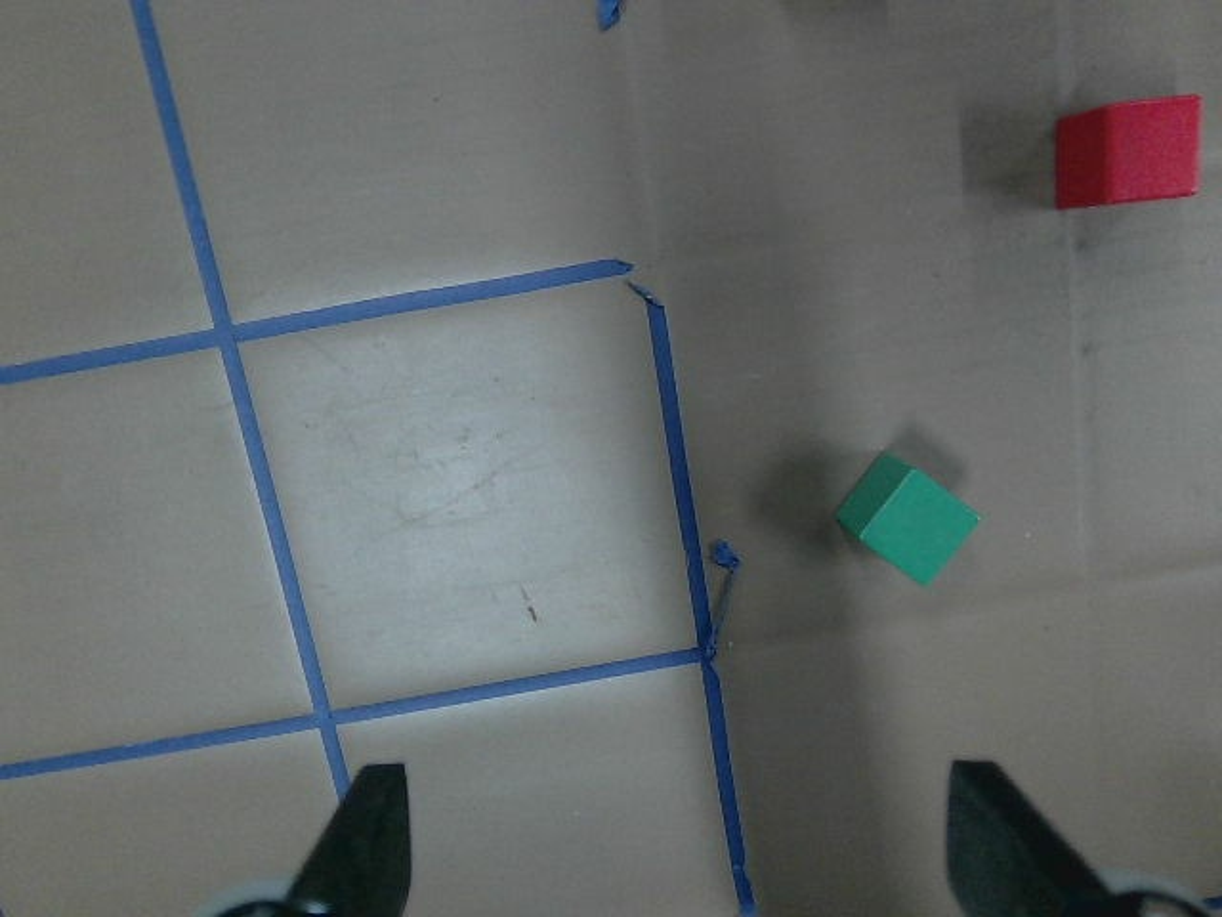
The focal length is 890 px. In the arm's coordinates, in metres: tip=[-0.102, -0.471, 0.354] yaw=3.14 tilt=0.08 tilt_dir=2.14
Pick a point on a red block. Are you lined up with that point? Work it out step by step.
Red block: at (1121, 151)
Where the gripper would land: (614, 450)
Gap right in the image ~ 0.259 m
Gap up in the image ~ 0.153 m
Image right, in the arm's axes = (cos(yaw), sin(yaw)) = (cos(3.14), sin(3.14)) = (-1.000, 0.002)
Image up, in the arm's axes = (-sin(yaw), cos(yaw)) = (-0.002, -1.000)
Move = gap right * image right + gap up * image up = 0.259 * (-1.000, 0.002) + 0.153 * (-0.002, -1.000) = (-0.259, -0.152) m
Target = tip + move = (-0.102, -0.471) + (-0.259, -0.152) = (-0.361, -0.623) m
Length of the move = sqrt((-0.259)**2 + (-0.152)**2) = 0.300 m
Lined up (within 0.02 m)? 0.300 >= 0.02, so no
